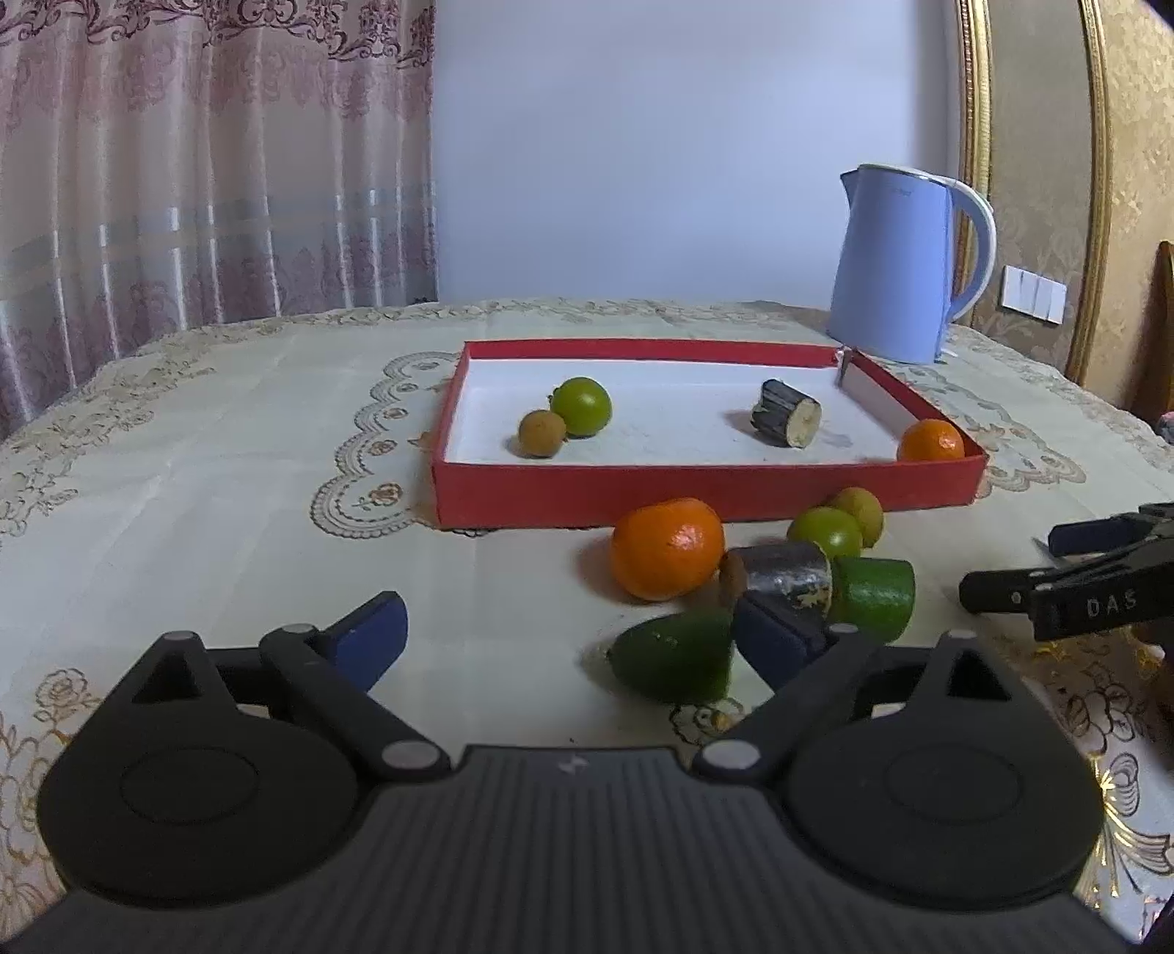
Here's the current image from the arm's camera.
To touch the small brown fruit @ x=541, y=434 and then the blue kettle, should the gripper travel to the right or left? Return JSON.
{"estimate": "right"}
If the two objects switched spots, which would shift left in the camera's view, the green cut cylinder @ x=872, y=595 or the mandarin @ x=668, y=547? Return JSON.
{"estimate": "the green cut cylinder"}
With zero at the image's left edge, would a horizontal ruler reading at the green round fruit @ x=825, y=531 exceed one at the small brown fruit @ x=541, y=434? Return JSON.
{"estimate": "yes"}
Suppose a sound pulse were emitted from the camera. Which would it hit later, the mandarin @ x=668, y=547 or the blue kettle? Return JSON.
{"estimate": "the blue kettle"}
